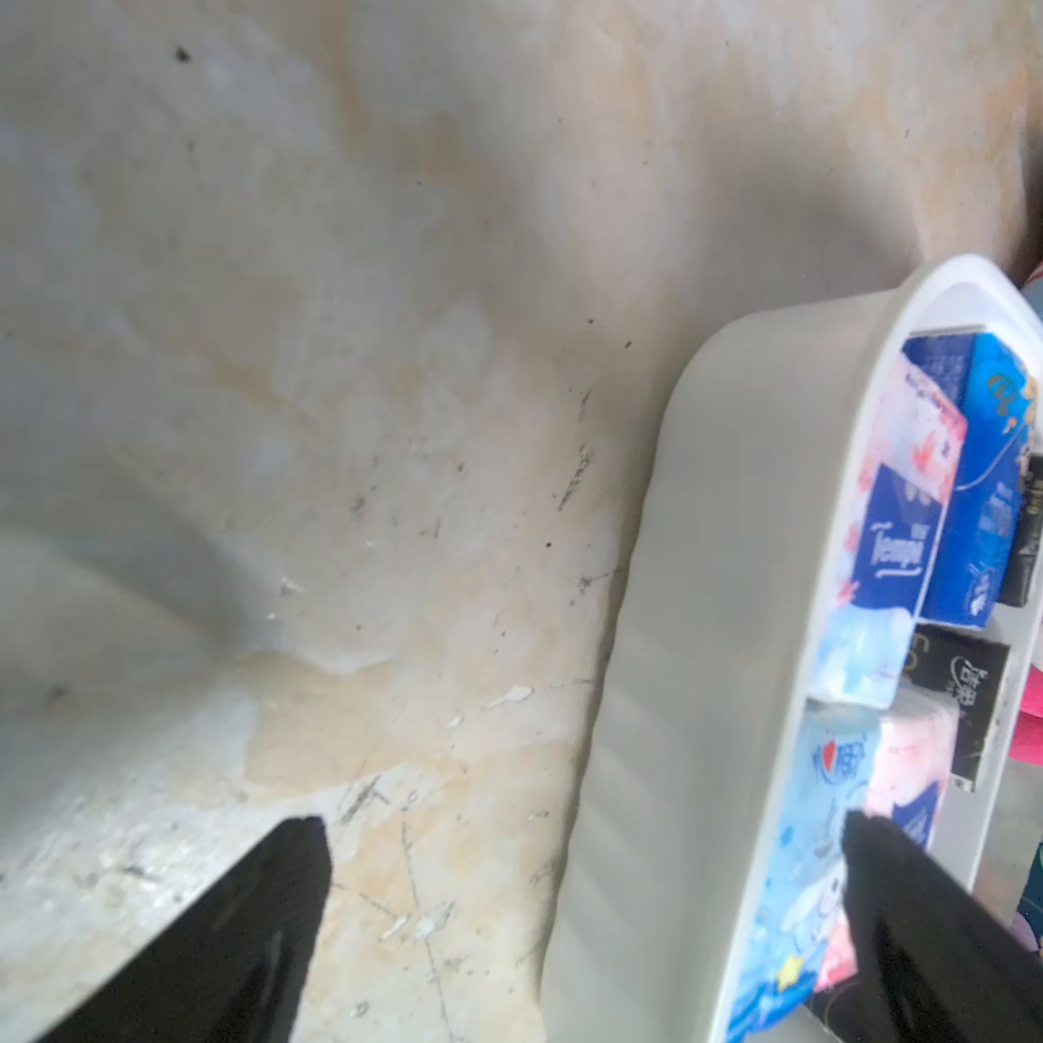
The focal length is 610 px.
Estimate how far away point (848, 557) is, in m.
0.127
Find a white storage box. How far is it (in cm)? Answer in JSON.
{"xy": [760, 452], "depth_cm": 13.3}
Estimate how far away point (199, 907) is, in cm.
7.3
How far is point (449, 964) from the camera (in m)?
0.156
